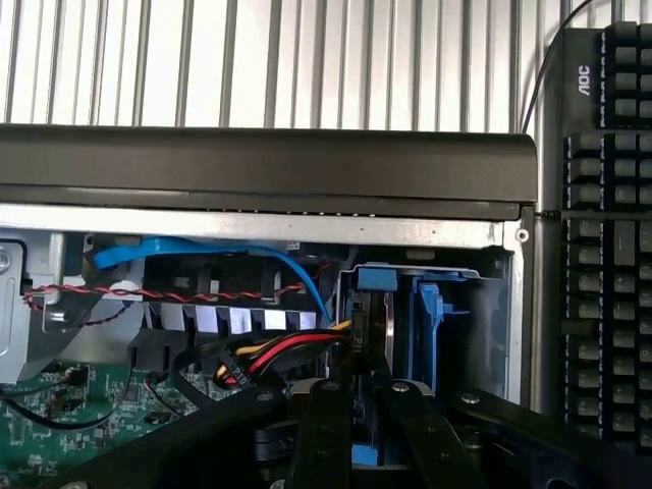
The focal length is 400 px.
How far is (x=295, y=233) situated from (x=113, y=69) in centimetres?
31.4

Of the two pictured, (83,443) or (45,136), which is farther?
(83,443)

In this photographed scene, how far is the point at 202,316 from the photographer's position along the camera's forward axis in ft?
0.77

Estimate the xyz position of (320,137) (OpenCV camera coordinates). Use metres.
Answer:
(-0.002, -0.045, 0.163)

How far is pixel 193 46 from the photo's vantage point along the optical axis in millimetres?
360

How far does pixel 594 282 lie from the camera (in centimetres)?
27.9

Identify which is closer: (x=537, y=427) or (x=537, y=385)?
(x=537, y=427)

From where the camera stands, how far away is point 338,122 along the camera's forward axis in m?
0.35

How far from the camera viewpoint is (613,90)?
0.29 metres

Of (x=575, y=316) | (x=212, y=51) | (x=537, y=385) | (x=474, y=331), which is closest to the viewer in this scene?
(x=474, y=331)

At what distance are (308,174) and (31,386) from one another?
31.8 centimetres

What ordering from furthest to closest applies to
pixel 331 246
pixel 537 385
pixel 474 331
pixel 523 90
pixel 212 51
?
pixel 212 51
pixel 523 90
pixel 537 385
pixel 474 331
pixel 331 246

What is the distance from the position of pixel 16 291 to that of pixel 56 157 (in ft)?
0.40

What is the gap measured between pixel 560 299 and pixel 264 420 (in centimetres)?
28.3

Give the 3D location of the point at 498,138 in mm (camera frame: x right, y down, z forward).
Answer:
(69, -44, 159)

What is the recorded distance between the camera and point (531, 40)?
1.107 ft

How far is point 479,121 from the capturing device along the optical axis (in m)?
0.34

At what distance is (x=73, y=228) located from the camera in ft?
0.55

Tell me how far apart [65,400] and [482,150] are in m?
0.35

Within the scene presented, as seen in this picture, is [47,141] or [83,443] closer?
[47,141]

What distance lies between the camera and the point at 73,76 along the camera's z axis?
1.189ft

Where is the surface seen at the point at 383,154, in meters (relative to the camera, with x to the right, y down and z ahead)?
(0.023, -0.037, 0.158)

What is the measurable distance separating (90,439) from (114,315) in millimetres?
128
